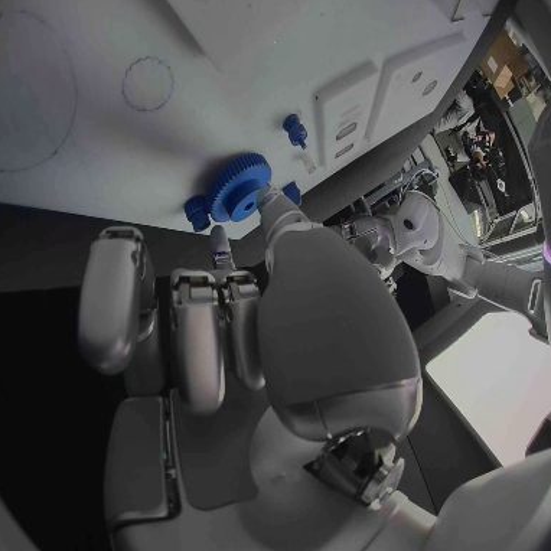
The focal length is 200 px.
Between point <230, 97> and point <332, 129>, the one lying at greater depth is point <332, 129>.
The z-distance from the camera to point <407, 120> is twenty centimetres.
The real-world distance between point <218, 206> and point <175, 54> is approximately ten centimetres.
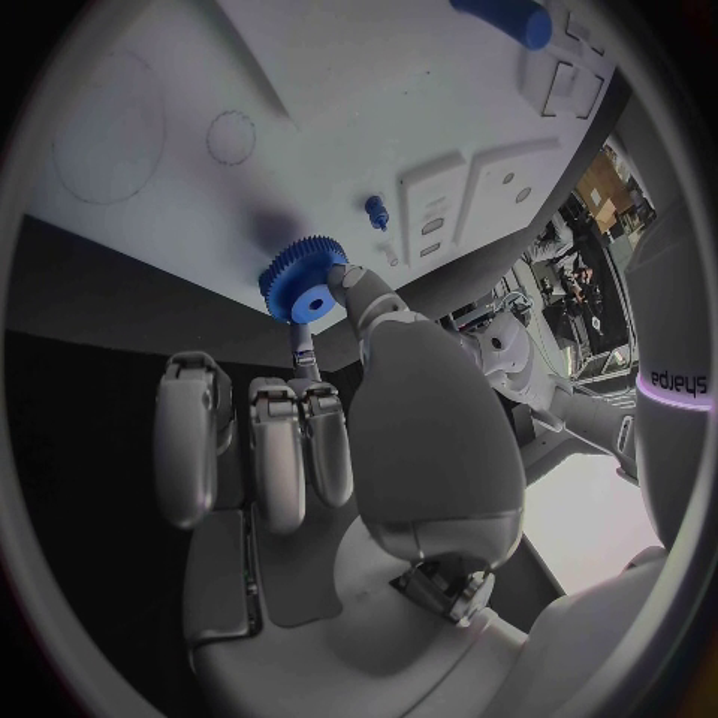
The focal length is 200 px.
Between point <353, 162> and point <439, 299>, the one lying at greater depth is point <439, 299>.
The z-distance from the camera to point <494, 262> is thirty-four centimetres.
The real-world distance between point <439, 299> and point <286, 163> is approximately forty-two centimetres.
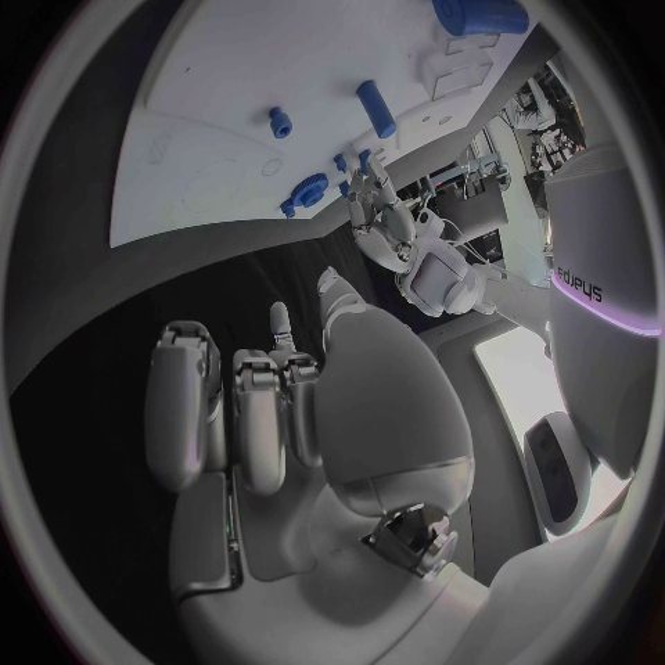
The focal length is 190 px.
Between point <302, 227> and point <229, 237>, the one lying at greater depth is point <302, 227>.
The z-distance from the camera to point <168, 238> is fifteen centimetres.
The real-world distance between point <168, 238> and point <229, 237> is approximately twelve centimetres.
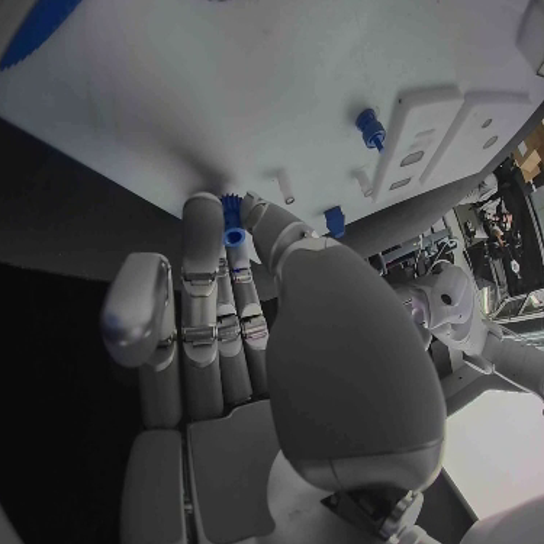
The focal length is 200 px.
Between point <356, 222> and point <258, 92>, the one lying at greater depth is point <356, 222>.
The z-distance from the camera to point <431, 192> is twenty-four centimetres.
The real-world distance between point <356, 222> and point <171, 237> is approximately twenty-four centimetres.
